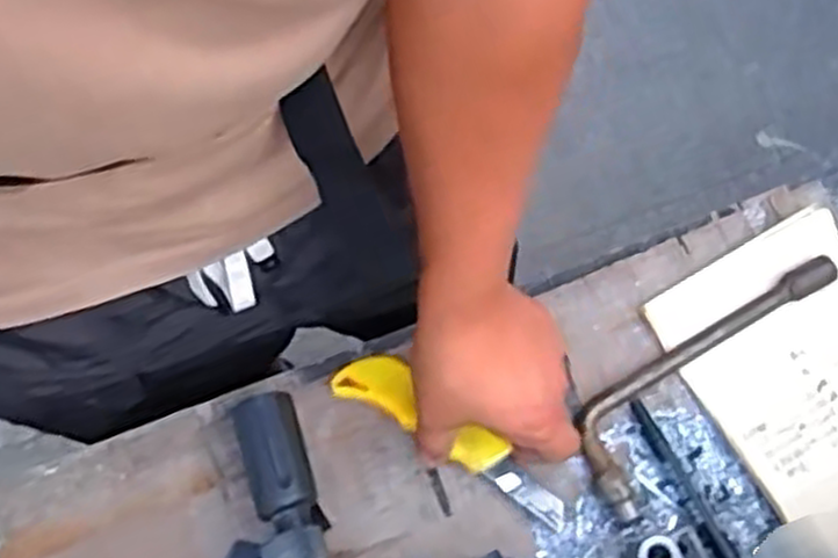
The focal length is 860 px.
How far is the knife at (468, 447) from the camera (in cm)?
60.1
